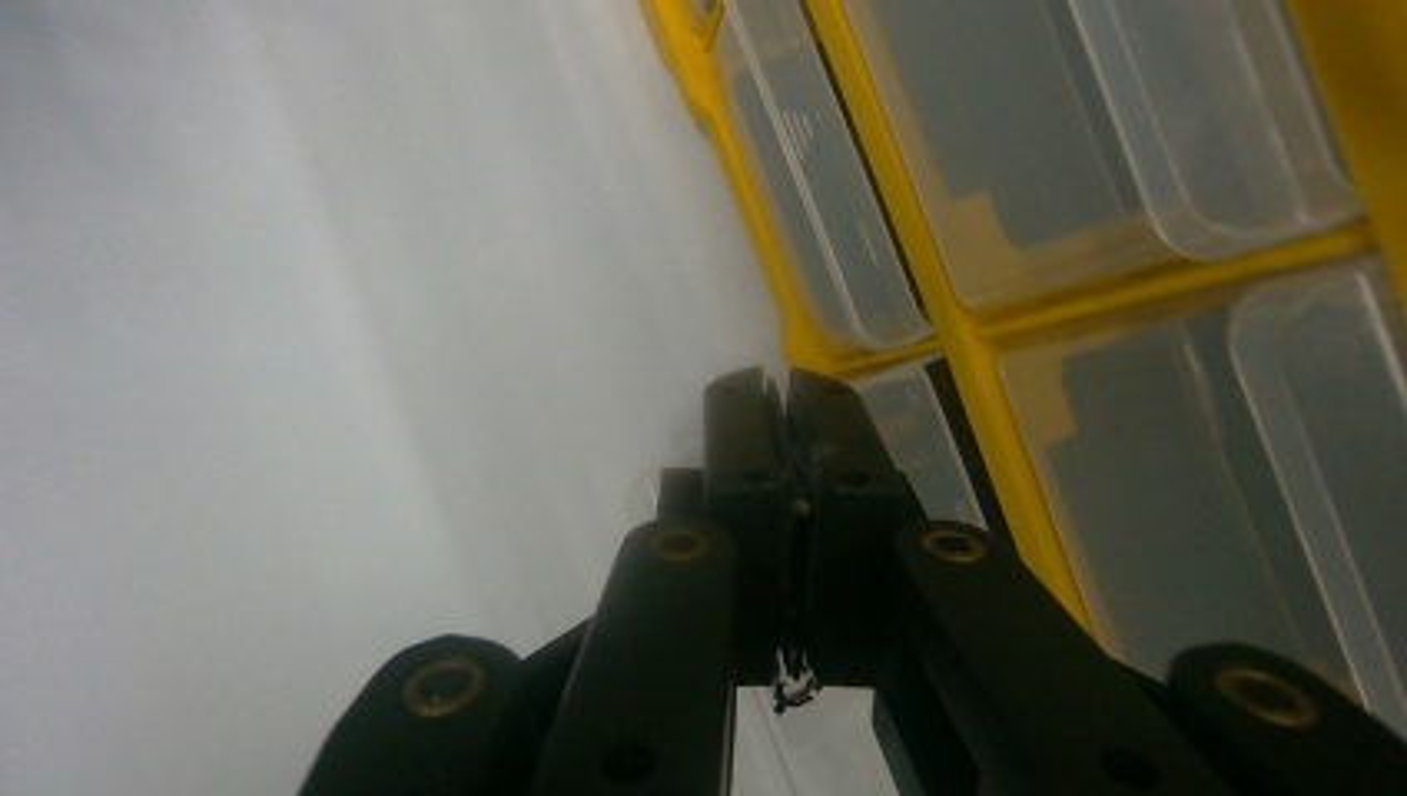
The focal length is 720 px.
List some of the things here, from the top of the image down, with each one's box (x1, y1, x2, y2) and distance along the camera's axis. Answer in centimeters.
clear plastic drawer: [717, 0, 932, 352]; 17.9 cm
clear plastic drawer: [853, 362, 1002, 531]; 19.0 cm

